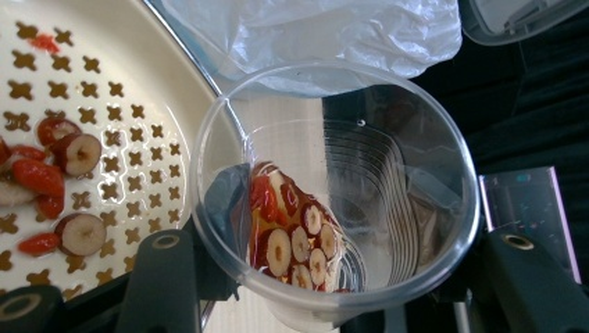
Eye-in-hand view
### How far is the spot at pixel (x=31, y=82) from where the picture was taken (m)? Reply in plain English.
0.105 metres or so.

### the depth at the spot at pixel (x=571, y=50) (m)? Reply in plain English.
Roughly 1.539 metres.

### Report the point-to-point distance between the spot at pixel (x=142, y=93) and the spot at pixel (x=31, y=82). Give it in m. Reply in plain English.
About 0.042 metres apart.

